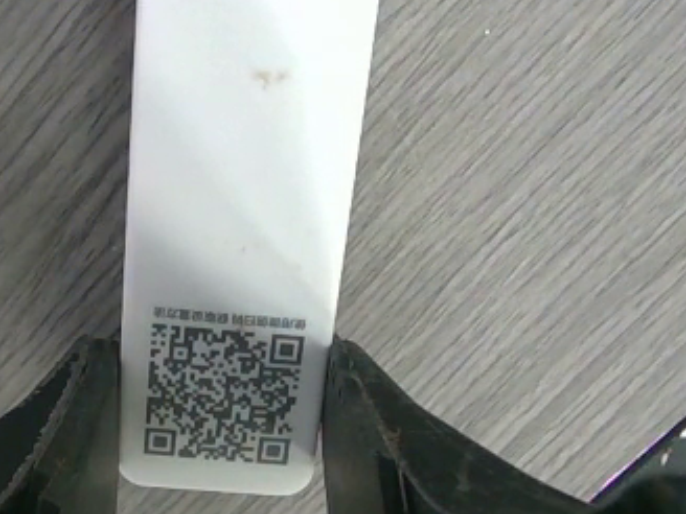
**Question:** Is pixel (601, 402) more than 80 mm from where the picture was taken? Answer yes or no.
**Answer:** yes

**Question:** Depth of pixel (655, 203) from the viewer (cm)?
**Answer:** around 16.7 cm

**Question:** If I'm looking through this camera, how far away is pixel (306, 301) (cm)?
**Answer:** around 13.3 cm

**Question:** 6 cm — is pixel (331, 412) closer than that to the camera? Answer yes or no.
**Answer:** no

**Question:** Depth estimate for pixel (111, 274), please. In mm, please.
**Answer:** around 147 mm

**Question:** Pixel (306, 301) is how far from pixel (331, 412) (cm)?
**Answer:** around 1.9 cm

